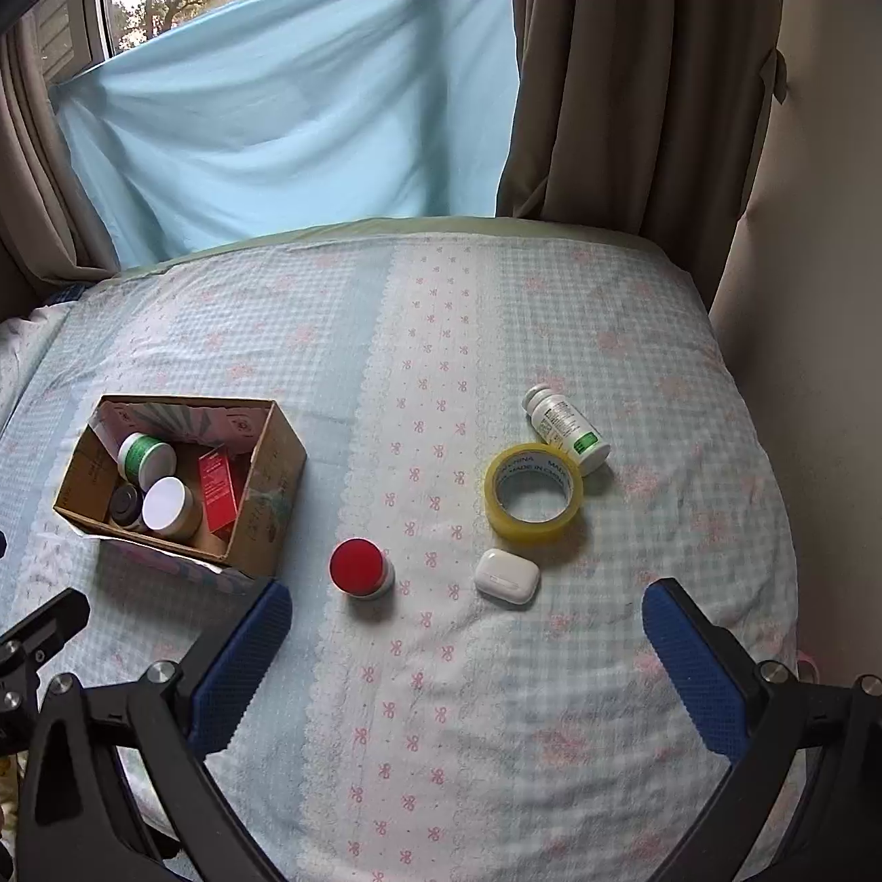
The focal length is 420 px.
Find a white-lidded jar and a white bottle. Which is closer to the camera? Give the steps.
White-lidded jar: pixel (171, 513), depth ≈ 38.5 cm
White bottle: pixel (559, 424), depth ≈ 42.4 cm
Depths: 38.5 < 42.4
Answer: white-lidded jar
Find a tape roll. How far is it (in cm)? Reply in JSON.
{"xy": [525, 457], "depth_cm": 42.3}
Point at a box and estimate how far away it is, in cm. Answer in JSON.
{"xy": [265, 439], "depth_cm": 36.6}
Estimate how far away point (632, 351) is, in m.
0.526
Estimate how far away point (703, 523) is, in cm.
39.8
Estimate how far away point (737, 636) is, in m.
0.335
